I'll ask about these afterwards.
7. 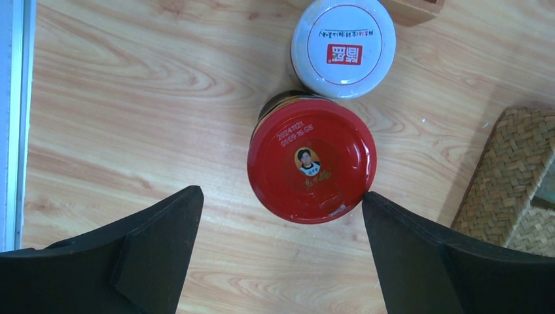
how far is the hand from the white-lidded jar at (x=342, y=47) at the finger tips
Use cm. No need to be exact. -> approx. 9 centimeters
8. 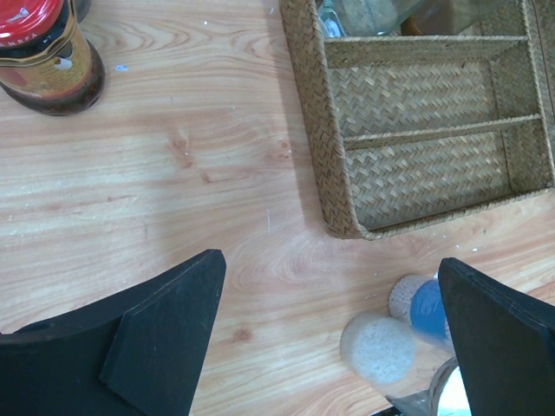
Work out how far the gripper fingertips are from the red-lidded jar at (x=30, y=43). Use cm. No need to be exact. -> approx. 18 centimeters
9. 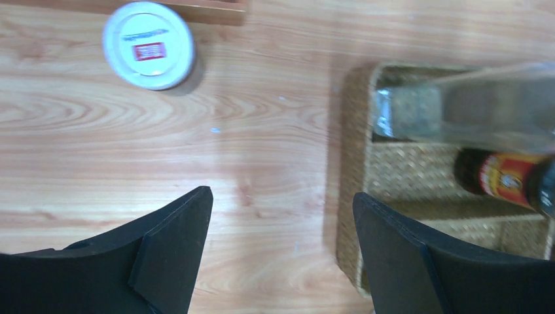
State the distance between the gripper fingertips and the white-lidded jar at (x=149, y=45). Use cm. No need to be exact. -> approx. 15 centimeters
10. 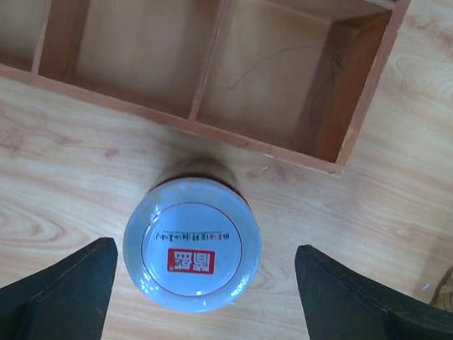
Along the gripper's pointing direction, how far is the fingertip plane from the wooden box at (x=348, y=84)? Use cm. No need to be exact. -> approx. 11 centimeters
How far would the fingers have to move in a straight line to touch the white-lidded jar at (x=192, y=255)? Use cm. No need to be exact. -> approx. 1 centimeter
